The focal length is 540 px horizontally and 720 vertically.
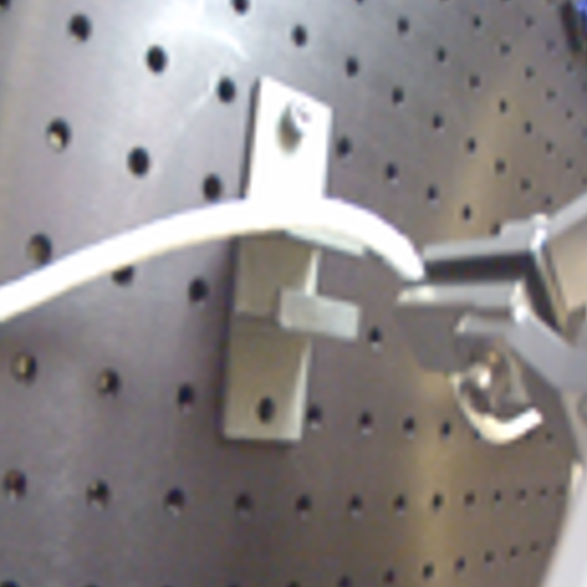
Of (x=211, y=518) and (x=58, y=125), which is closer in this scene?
(x=58, y=125)

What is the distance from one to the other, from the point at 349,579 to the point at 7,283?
15.2 cm

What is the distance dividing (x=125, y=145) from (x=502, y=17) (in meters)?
0.21

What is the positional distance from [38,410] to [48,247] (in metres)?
0.04

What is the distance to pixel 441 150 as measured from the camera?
23.0 cm

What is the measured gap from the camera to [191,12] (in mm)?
162

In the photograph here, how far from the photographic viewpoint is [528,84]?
27.4 cm

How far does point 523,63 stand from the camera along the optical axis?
0.27 metres

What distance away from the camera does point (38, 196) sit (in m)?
0.14

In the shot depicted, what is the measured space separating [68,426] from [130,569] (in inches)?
1.55

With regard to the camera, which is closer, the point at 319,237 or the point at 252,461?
the point at 319,237

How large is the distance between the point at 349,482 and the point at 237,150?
4.05 inches

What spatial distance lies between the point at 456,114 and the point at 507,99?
48 mm

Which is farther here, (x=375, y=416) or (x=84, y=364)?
(x=375, y=416)

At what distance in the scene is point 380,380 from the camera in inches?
8.28

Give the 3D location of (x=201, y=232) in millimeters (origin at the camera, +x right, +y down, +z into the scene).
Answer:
(-21, -11, 124)

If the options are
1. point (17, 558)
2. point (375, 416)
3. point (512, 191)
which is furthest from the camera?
point (512, 191)

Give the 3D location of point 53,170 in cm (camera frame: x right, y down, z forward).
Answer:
(-6.7, -2.6, 13.9)

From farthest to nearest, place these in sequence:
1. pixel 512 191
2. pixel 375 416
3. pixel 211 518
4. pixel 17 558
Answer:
pixel 512 191 > pixel 375 416 > pixel 211 518 > pixel 17 558

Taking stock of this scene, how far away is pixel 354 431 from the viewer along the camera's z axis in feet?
0.67

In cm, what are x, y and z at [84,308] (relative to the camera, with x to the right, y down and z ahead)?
(-6.0, 0.3, 14.6)

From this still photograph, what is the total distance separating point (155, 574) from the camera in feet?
0.52

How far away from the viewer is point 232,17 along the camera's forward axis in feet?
0.56
